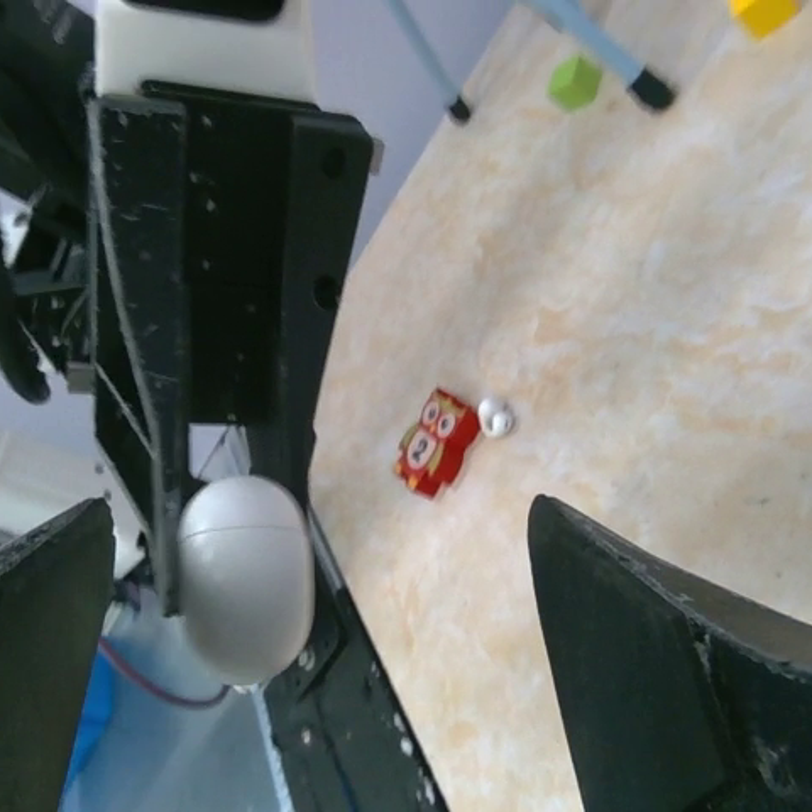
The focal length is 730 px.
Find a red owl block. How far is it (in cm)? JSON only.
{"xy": [433, 447], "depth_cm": 50.4}
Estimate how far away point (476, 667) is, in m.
0.422
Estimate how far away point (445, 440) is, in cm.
49.6
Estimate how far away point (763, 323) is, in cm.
35.3
